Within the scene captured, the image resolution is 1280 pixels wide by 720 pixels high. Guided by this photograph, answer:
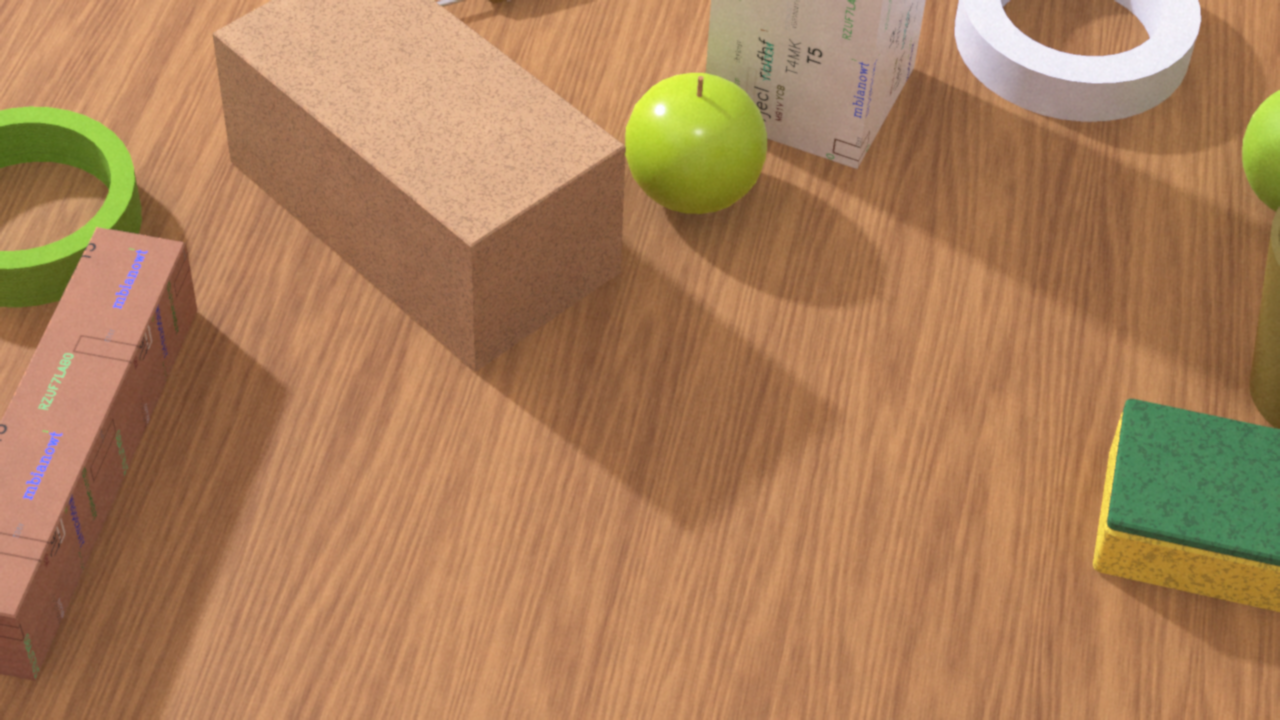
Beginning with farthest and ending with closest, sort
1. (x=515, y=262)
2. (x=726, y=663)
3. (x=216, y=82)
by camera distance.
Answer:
1. (x=216, y=82)
2. (x=515, y=262)
3. (x=726, y=663)

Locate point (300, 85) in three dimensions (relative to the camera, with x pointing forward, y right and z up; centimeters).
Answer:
(93.7, -13.9, 11.2)

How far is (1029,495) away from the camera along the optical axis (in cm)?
91.2

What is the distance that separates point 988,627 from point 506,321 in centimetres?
23.0

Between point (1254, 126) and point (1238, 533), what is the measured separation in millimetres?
218

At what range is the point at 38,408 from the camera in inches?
34.18

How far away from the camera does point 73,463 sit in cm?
85.2

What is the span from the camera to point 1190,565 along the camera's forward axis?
2.852 ft

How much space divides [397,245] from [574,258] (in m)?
0.07

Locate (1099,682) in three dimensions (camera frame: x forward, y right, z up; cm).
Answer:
(85.6, 17.1, -12.0)

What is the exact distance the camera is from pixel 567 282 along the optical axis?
952 mm

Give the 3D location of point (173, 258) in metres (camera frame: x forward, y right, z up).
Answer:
(0.920, -0.187, 0.041)

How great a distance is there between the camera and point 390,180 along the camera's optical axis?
0.91 metres

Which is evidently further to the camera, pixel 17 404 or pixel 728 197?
pixel 728 197

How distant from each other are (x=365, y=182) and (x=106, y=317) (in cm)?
11.5

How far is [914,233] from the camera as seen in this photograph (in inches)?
39.44

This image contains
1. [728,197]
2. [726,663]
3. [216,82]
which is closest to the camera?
[726,663]

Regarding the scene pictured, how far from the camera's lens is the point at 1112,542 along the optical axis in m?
0.87

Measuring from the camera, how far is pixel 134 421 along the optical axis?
901mm

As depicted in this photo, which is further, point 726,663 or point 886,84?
point 886,84

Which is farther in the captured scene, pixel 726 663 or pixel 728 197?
pixel 728 197

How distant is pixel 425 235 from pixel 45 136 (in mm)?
202

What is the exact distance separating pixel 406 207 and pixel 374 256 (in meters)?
0.05
